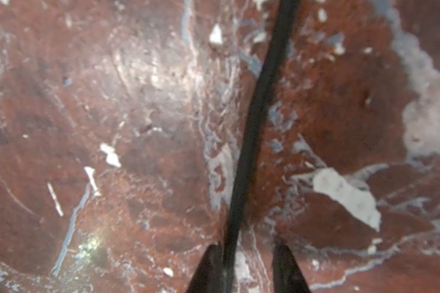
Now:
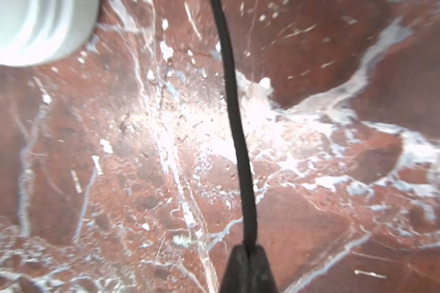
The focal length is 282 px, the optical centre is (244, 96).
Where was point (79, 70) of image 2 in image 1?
[58, 9]
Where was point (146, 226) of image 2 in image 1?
[168, 271]
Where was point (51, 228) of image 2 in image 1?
[16, 253]
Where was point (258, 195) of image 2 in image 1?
[373, 259]
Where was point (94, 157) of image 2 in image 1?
[88, 170]
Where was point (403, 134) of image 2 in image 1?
out of view
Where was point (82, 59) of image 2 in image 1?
out of view
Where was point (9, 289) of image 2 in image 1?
out of view
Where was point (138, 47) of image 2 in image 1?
out of view
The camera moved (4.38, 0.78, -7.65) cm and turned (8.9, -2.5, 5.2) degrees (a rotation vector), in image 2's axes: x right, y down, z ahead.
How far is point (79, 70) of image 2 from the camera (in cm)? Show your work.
Same point in image 1: (58, 9)
Lens distortion: small, but non-square pixels can throw off triangulation
Estimated depth ≈ 15.0 cm
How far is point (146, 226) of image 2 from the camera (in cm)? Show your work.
Same point in image 1: (168, 271)
Lens distortion: small, but non-square pixels can throw off triangulation
Estimated depth ≈ 18.0 cm
